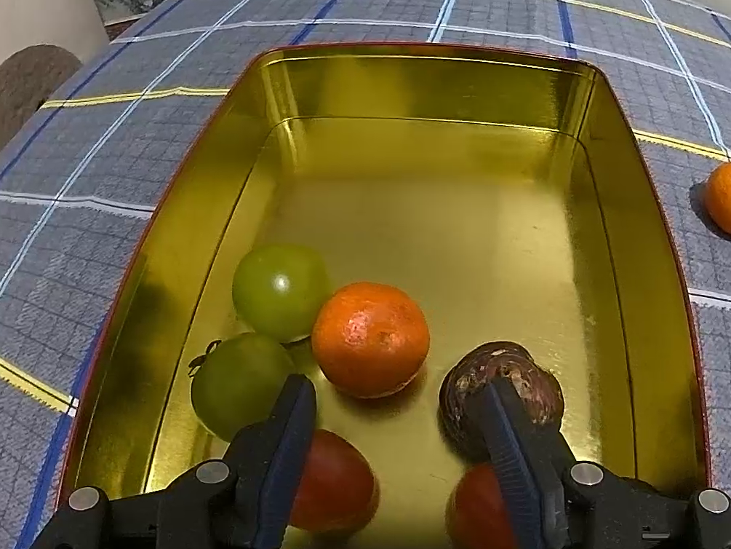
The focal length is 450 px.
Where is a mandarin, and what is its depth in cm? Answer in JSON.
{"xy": [370, 338], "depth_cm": 13.5}
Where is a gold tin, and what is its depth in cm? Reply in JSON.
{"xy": [614, 156], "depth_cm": 17.6}
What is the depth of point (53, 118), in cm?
28.5
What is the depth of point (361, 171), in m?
0.216
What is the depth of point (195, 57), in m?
0.310
